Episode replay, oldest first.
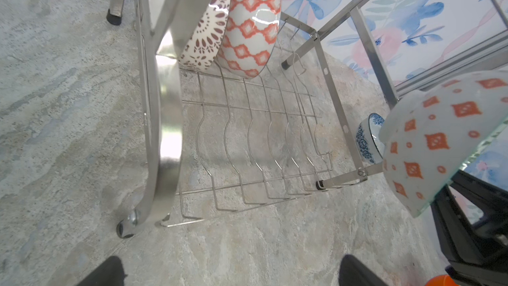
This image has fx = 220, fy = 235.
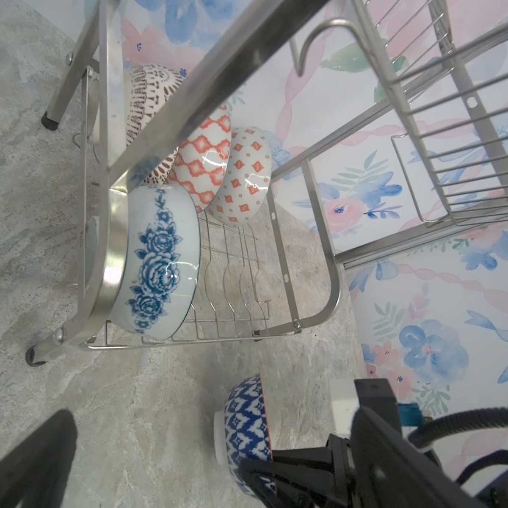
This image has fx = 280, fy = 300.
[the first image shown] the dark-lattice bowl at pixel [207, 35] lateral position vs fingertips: left 18mm
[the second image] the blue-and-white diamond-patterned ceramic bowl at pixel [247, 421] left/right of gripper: right
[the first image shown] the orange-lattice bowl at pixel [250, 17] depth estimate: 202mm
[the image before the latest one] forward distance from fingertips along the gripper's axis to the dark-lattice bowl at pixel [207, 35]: 140mm
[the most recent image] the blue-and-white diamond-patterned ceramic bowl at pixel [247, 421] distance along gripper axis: 117mm
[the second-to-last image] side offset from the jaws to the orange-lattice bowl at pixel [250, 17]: right 20mm
